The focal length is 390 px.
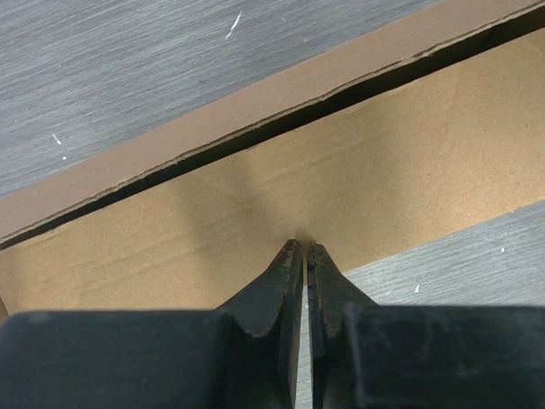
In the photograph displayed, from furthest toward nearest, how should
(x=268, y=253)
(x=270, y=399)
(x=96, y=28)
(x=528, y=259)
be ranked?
1. (x=96, y=28)
2. (x=528, y=259)
3. (x=268, y=253)
4. (x=270, y=399)

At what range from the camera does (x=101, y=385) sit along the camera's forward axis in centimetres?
3.1

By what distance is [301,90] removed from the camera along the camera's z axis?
0.133 m

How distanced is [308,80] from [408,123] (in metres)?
0.041

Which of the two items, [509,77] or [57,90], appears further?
[57,90]

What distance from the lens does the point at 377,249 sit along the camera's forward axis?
149 millimetres

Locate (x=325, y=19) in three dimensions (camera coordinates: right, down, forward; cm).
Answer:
(4.4, -15.1, 31.2)

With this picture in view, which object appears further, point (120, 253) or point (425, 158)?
point (120, 253)

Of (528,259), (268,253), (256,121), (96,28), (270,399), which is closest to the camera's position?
(270,399)

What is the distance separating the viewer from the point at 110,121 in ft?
1.154

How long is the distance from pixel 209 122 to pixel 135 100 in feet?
0.749

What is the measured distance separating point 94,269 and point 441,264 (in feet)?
0.875

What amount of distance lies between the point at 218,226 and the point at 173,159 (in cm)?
3.3

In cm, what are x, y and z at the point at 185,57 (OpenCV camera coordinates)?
(-7.3, -12.4, 33.4)

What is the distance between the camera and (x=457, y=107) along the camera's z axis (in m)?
0.138

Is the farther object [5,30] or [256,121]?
[5,30]

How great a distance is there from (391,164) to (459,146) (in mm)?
26

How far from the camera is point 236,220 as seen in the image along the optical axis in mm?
157

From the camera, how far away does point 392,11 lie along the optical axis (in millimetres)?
302

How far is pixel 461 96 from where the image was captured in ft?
0.450

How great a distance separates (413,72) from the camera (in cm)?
14.6

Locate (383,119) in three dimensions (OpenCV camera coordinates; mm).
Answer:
(42, -32, 143)

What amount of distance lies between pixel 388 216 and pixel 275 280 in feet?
0.212
